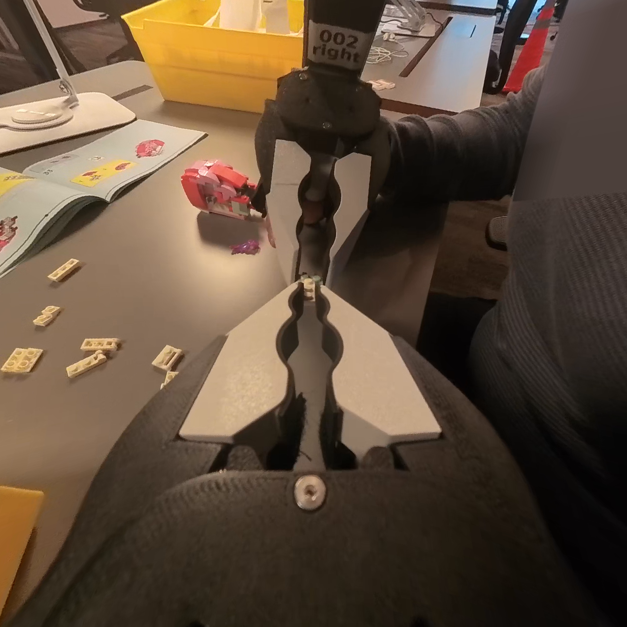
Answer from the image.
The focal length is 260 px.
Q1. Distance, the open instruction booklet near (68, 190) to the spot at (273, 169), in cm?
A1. The 3D distance between the open instruction booklet near (68, 190) and the spot at (273, 169) comes to 25.1 centimeters.

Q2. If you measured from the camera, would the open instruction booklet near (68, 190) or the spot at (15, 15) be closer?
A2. Between the open instruction booklet near (68, 190) and the spot at (15, 15), the one that comes first in depth is the open instruction booklet near (68, 190).

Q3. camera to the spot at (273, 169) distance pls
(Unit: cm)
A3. The camera sees the spot at (273, 169) at a depth of 17.1 centimeters.

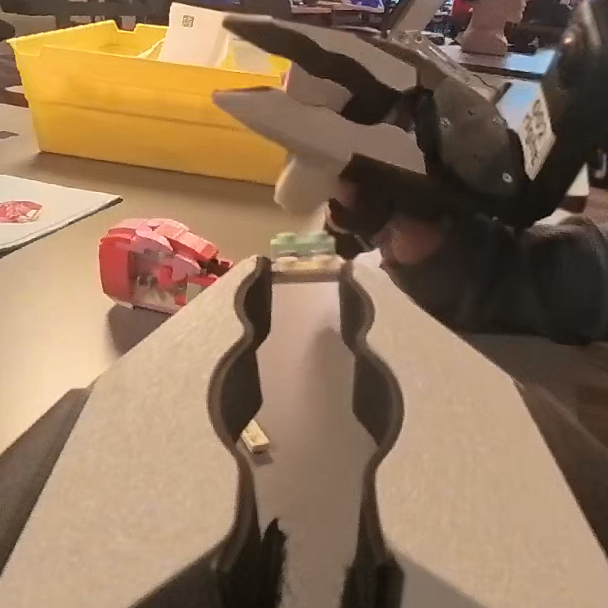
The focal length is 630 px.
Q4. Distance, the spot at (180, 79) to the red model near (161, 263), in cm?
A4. The 3D distance between the spot at (180, 79) and the red model near (161, 263) comes to 29.1 centimeters.

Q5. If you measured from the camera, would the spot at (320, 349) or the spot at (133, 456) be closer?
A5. Between the spot at (320, 349) and the spot at (133, 456), the one that comes first in depth is the spot at (133, 456).

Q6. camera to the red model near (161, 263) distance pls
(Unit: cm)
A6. The camera sees the red model near (161, 263) at a depth of 33.7 centimeters.

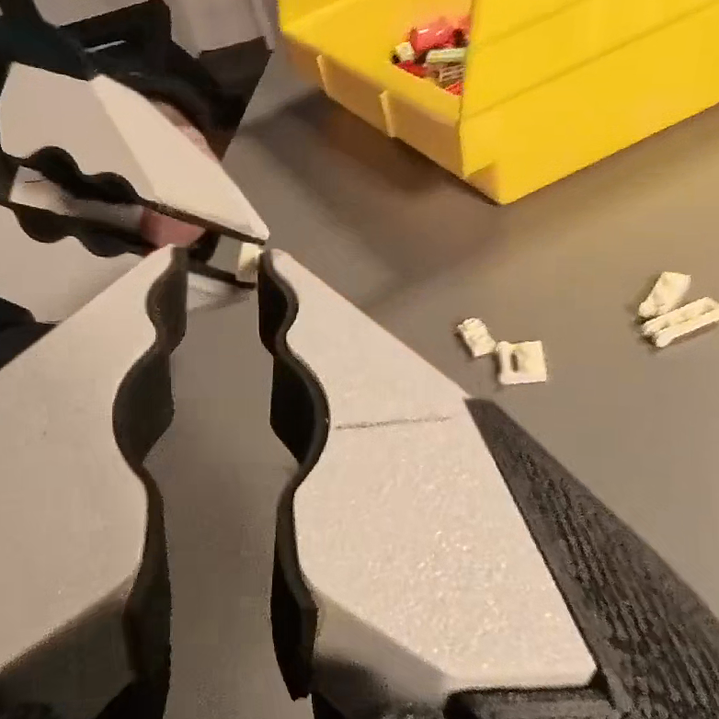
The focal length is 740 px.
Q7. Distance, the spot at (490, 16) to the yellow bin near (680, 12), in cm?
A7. The 3D distance between the spot at (490, 16) and the yellow bin near (680, 12) comes to 8.7 centimeters.

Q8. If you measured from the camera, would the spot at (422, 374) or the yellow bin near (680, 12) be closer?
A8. Between the spot at (422, 374) and the yellow bin near (680, 12), the one that comes first in depth is the spot at (422, 374).

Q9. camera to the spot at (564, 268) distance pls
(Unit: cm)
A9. The camera sees the spot at (564, 268) at a depth of 29.8 centimeters.

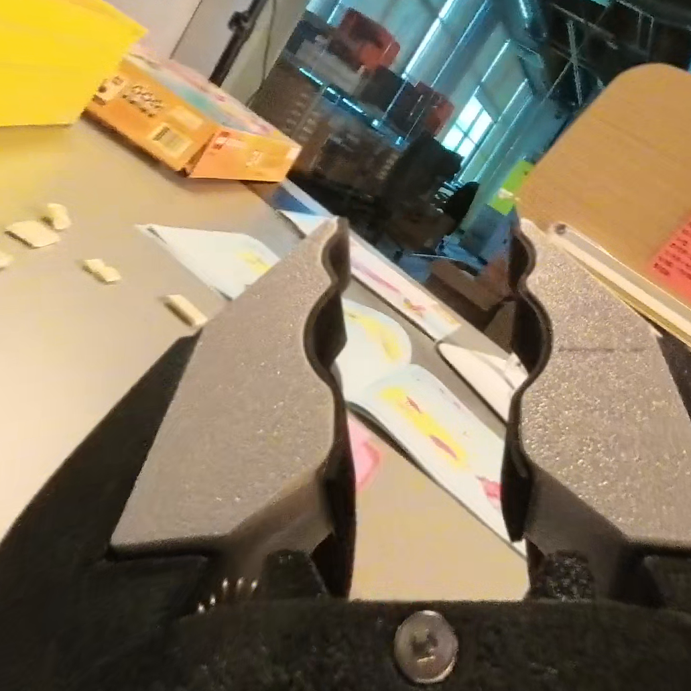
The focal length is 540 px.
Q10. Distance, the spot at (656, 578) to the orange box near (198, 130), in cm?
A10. The 3D distance between the spot at (656, 578) and the orange box near (198, 130) comes to 54.0 centimeters.

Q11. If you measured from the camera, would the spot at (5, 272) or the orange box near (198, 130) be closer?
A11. Between the spot at (5, 272) and the orange box near (198, 130), the one that comes first in depth is the spot at (5, 272).

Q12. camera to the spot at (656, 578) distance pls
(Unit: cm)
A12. The camera sees the spot at (656, 578) at a depth of 5.8 centimeters.

